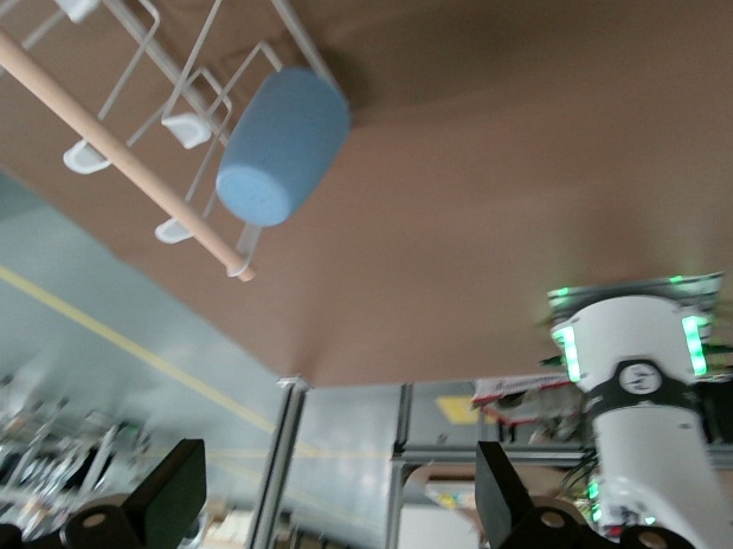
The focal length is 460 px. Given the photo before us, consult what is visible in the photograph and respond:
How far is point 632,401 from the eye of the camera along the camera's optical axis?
0.515 metres

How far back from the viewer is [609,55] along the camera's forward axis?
0.332 metres

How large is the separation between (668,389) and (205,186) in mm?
565

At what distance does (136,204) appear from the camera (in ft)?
1.859

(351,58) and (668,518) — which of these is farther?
(668,518)

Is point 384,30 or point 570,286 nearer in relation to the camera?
point 384,30

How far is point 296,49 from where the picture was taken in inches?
14.42

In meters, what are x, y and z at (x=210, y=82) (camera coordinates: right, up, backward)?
(-0.137, 0.169, -0.402)

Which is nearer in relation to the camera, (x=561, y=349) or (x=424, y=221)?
(x=424, y=221)

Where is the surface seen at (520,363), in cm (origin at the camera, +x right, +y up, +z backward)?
(26.2, -15.2, -77.6)

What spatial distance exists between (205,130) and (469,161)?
25.7 centimetres

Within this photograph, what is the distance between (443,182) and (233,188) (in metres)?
0.234

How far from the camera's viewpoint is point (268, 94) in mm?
322

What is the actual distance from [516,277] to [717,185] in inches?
8.93

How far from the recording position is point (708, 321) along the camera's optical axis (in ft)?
1.900

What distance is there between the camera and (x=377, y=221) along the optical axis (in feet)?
1.724

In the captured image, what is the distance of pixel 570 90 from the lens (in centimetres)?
36.0

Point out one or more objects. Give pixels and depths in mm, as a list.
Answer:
- light wooden dowel (120, 159): 271 mm
- cup (282, 143): 299 mm
